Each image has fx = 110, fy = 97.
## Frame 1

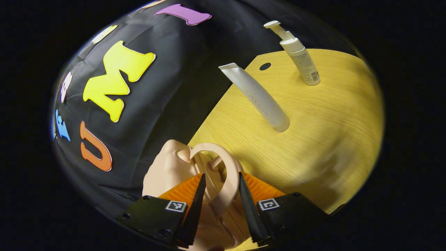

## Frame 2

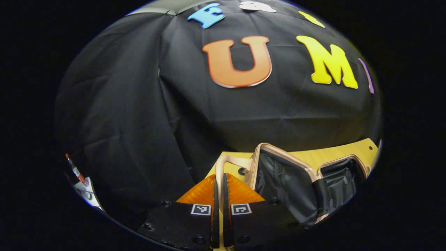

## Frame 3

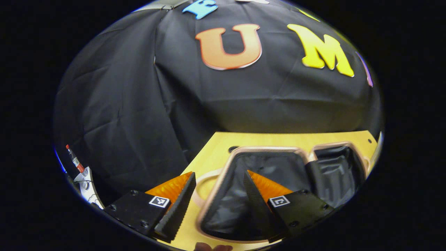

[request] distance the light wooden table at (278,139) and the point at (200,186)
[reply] 353 mm
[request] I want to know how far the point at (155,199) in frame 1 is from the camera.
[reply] 52 mm
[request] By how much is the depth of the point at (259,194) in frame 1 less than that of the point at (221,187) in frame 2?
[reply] 22 mm
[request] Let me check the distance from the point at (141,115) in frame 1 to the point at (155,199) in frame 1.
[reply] 496 mm
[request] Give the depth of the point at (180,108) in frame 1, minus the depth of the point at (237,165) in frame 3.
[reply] 207 mm
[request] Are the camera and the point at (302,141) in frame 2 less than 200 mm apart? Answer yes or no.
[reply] No
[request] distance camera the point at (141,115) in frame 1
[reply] 406 mm
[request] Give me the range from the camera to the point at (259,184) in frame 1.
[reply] 94 mm
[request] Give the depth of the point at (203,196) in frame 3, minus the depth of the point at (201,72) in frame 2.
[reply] -252 mm
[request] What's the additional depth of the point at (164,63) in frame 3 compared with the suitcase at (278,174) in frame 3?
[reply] 200 mm
